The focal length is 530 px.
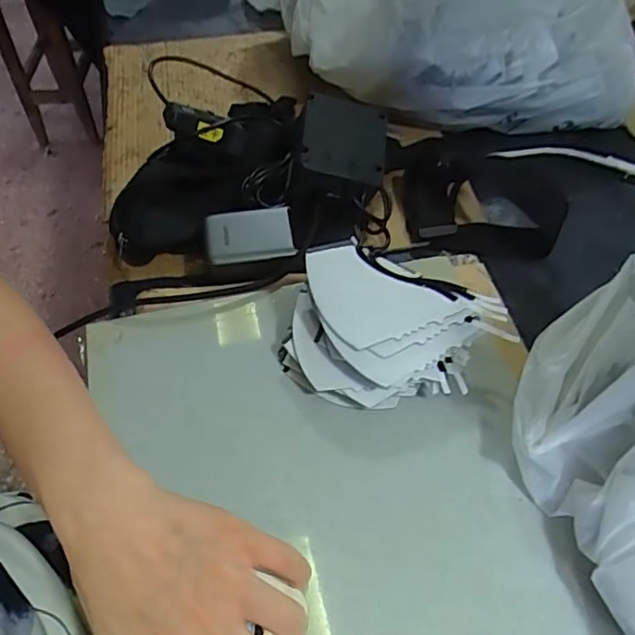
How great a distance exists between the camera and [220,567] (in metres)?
0.235

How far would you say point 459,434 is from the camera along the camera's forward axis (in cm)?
34.6

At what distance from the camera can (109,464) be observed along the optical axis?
0.825ft

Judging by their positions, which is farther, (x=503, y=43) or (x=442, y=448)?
(x=503, y=43)

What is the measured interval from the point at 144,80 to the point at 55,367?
0.477 meters

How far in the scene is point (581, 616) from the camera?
0.932ft

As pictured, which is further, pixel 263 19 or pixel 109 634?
pixel 263 19

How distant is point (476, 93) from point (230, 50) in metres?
0.305

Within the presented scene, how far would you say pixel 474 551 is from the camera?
30.2cm

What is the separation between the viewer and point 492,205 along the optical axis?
54.3 cm

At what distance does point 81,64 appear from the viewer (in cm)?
150.4

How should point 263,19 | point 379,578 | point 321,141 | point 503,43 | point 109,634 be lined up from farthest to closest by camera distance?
point 263,19
point 503,43
point 321,141
point 379,578
point 109,634

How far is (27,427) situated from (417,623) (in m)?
0.233

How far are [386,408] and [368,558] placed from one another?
3.81 inches

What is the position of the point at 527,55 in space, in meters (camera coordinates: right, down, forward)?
(0.178, -0.225, 0.531)

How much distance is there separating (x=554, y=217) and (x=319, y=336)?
0.281 m

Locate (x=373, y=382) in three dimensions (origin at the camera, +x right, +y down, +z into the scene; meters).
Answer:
(0.033, 0.043, 0.338)

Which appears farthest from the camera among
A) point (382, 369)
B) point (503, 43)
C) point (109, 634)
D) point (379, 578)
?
point (503, 43)

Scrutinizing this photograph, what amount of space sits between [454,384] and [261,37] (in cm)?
52.4

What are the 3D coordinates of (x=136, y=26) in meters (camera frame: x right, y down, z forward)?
(-0.252, -0.392, 0.750)

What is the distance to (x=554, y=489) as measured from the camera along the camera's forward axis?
31.8 cm

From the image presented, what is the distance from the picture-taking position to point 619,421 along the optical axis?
0.319 metres
